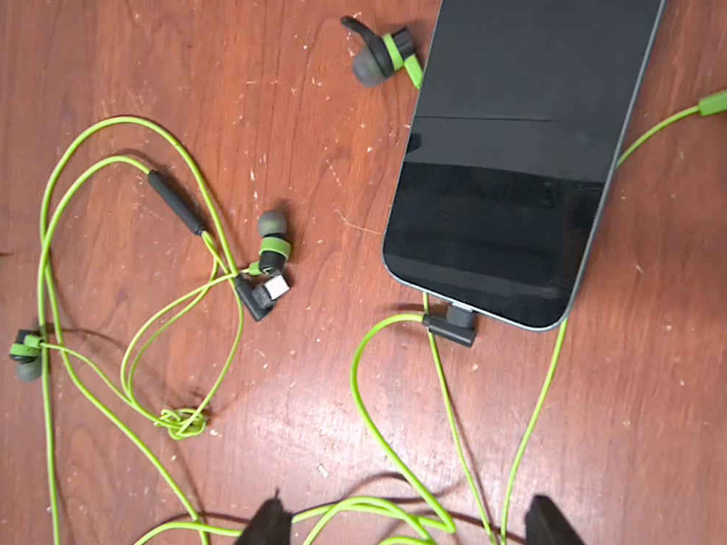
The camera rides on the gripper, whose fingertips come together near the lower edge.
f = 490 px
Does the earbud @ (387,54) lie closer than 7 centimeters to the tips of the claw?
nope
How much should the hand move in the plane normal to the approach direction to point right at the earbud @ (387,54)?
1.0 centimeters to the left, then 6.7 centimeters up
